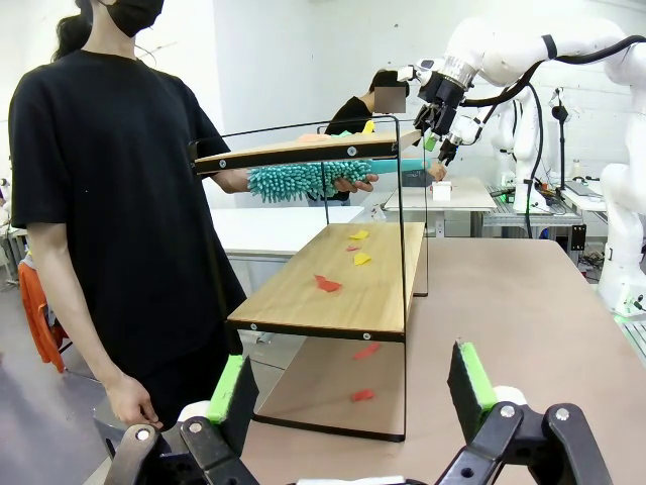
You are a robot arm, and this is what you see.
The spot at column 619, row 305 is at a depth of 0.74 m.
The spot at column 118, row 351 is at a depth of 0.54 m.
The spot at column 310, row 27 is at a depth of 3.21 m.
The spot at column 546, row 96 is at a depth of 2.89 m.
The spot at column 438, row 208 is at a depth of 1.86 m.
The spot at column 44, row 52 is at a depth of 2.44 m.
